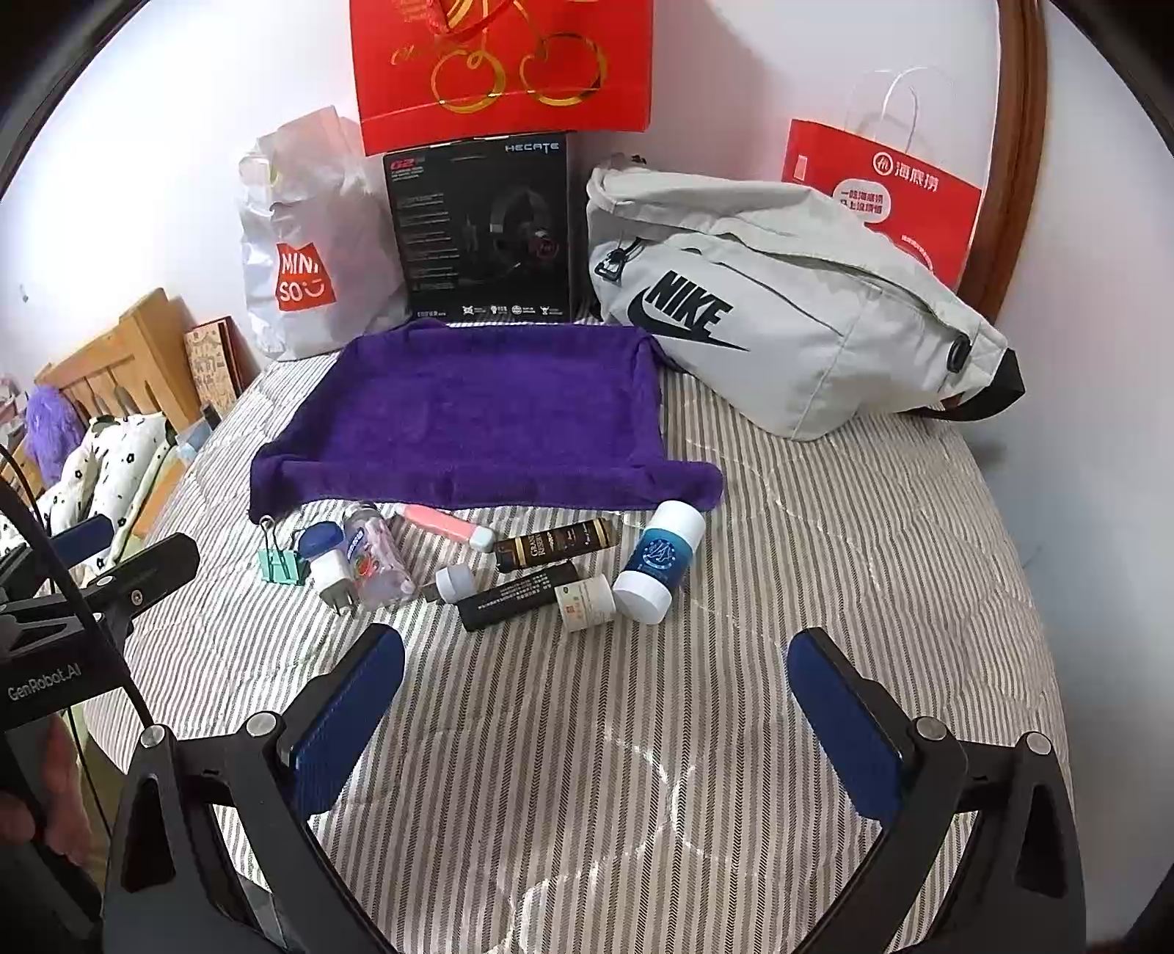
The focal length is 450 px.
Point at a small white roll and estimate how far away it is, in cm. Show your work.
Position in the image: (585, 602)
Opposite edges: (559, 612), (612, 596)
Apparent size = √((612 - 559)² + (612 - 596)²) = 55 px
Real size ≈ 3.2 cm
Depth = focal length · real size / apparent size = 450 · 3.2 / 55 = 26.2 cm
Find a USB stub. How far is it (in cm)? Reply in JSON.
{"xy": [450, 581], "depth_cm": 26.6}
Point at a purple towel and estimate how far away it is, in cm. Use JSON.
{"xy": [469, 418], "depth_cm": 39.0}
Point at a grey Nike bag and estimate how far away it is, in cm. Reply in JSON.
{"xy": [793, 309], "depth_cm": 30.5}
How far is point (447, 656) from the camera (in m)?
0.252
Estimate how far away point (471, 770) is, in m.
0.208
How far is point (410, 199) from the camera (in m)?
0.391
